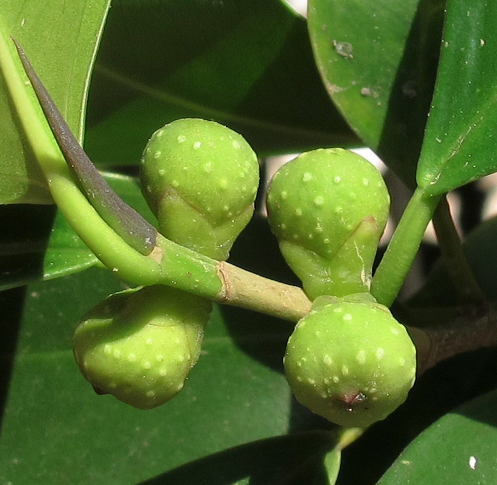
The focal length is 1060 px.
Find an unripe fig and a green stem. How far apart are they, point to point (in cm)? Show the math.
Unripe fig: at (329, 220), depth: about 8.5 cm
Green stem: at (402, 247), depth: about 8.7 cm
Offset across the image: about 0.6 cm
Depth offset = 8.7 - 8.5 = 0.2 cm
Total distance = sqrt(offset across the image^2 + depth offset^2) = sqrt(0.6^2 + 0.2^2) = 0.6 cm
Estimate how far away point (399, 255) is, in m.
0.087
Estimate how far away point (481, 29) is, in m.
0.090
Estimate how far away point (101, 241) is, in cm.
7.2
